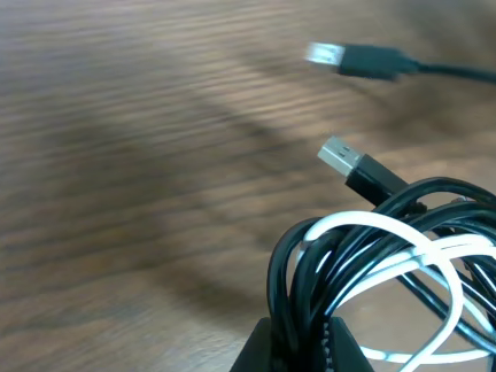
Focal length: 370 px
Input: What's the distance from the claw tips to the black USB plug at pixel <362, 61>? [meters] Roughly is fine.
Output: About 0.25 meters
